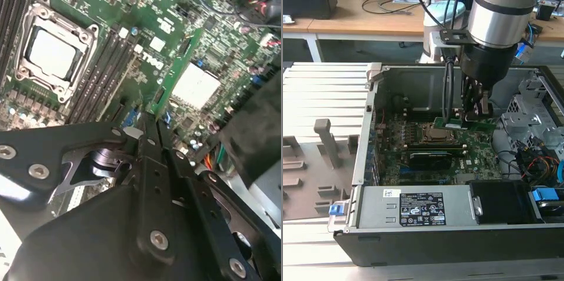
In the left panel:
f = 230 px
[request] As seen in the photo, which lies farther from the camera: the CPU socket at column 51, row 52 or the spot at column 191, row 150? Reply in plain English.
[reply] Between the CPU socket at column 51, row 52 and the spot at column 191, row 150, the one lying at greater depth is the spot at column 191, row 150.
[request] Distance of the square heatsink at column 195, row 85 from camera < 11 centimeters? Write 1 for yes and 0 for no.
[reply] 0
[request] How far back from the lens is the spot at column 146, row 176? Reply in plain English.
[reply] The distance from the camera to the spot at column 146, row 176 is 9 centimeters.
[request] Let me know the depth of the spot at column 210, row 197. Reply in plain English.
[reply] Along the camera's viewing axis, the spot at column 210, row 197 is 10 centimeters out.
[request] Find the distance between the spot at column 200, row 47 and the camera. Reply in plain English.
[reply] From where the picture was taken, the spot at column 200, row 47 is about 26 centimeters away.
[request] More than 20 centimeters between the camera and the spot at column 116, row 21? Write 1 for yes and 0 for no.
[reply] 1
